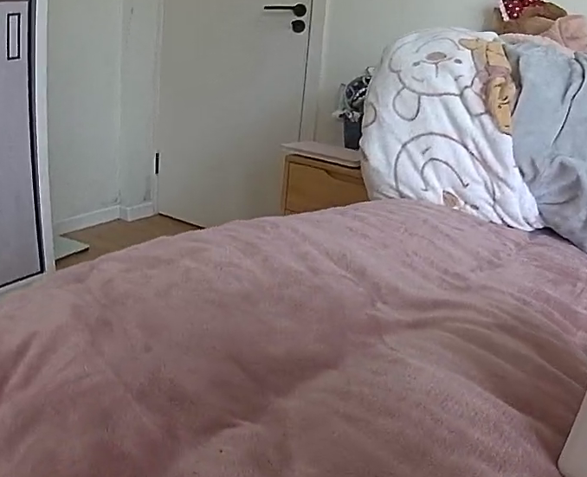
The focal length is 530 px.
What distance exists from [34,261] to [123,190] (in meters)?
1.024

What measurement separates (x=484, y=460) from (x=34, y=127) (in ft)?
4.902

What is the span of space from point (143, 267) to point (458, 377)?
25.5 centimetres

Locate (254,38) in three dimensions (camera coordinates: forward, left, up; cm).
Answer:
(202.7, 13.2, 81.2)

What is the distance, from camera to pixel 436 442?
0.299 meters

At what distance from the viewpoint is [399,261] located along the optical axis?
0.570 meters

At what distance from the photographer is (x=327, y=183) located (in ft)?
4.818

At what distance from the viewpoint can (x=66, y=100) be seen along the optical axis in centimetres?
207.6

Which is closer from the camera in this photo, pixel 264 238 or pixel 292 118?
pixel 264 238

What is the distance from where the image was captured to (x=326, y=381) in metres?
0.341

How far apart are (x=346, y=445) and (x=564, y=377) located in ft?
0.862

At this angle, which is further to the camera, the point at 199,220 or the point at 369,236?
the point at 199,220

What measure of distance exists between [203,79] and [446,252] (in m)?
1.825

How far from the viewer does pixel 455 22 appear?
5.103 feet

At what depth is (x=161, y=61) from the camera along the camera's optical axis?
235.1 centimetres

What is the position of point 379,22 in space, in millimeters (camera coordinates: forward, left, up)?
(1714, -301, 756)

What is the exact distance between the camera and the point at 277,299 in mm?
407

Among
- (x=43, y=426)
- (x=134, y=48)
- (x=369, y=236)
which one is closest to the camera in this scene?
(x=43, y=426)

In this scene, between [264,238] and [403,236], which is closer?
[264,238]

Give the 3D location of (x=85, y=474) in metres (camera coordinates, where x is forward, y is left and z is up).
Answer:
(0.219, 0.099, -0.108)

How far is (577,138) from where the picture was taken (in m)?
0.826

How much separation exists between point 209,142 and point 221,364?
2.059 m

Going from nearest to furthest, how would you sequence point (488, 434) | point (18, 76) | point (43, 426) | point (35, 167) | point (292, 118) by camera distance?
1. point (43, 426)
2. point (488, 434)
3. point (18, 76)
4. point (35, 167)
5. point (292, 118)
